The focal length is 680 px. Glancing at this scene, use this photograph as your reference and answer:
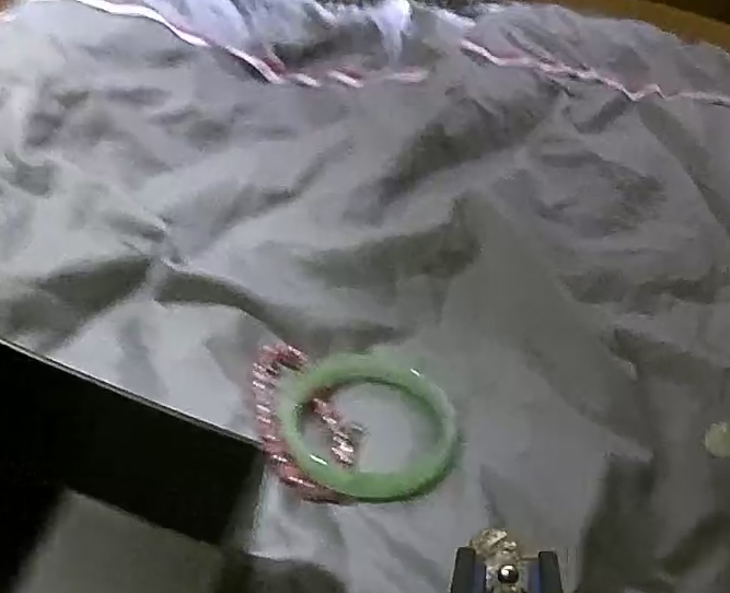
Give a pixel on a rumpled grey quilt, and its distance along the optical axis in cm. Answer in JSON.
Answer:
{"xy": [407, 182], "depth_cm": 40.4}

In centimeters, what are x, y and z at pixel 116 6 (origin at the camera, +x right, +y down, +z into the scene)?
(-19.0, -21.7, 44.4)

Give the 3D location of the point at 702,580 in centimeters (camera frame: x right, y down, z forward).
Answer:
(13.5, 11.4, 23.2)

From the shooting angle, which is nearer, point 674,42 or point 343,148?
point 343,148

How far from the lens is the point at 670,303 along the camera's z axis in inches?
14.14

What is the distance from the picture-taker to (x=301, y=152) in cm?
42.6

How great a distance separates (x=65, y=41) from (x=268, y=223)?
0.198m

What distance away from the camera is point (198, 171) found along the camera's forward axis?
1.287 ft

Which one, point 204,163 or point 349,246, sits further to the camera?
point 204,163

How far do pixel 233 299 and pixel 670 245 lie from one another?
265 mm

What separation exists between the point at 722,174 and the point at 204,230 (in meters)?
0.390

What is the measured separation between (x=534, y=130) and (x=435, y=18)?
213mm

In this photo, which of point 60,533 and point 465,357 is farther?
point 465,357

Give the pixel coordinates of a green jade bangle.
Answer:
[372,427]

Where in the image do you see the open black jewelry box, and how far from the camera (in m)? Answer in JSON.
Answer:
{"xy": [1, 520], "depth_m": 0.215}

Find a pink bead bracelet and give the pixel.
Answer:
(265, 385)

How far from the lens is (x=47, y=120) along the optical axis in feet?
1.131

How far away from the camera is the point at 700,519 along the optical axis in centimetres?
25.2

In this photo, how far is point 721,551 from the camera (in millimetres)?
243

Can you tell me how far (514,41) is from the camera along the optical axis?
0.588 metres

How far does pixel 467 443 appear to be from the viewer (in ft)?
0.904
